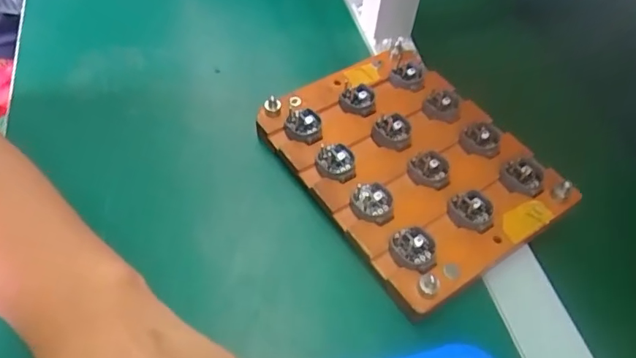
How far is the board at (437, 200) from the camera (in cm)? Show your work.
Edge pixels: (341, 69), (501, 259)
True size: about 17.3 cm
Apparent size = sqrt((501 - 341)^2 + (259 - 69)^2) = 248 px
Focal length: about 490 px
Depth = focal length * true size / apparent size = 490 * 17.3 / 248 = 34.2 cm
